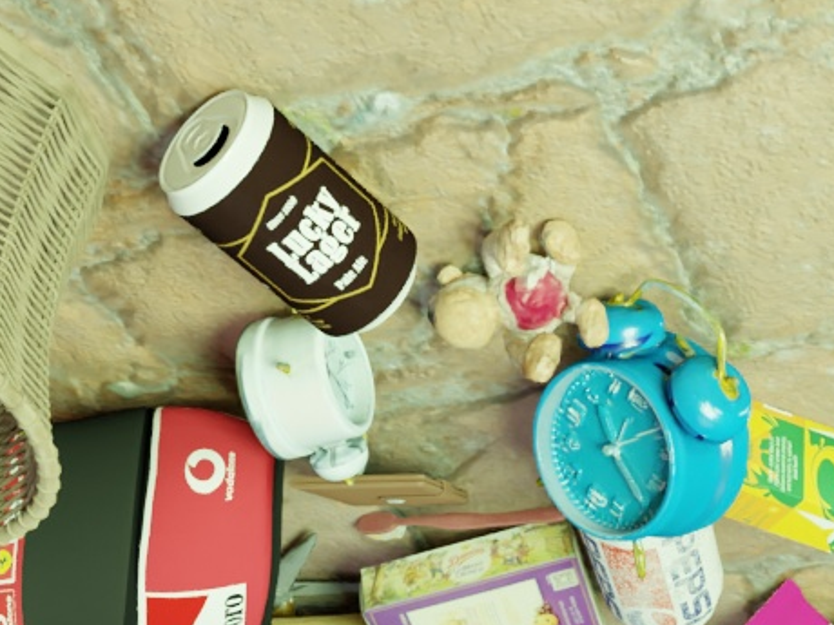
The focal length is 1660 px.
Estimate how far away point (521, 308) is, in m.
0.840
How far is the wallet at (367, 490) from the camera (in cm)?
104.7
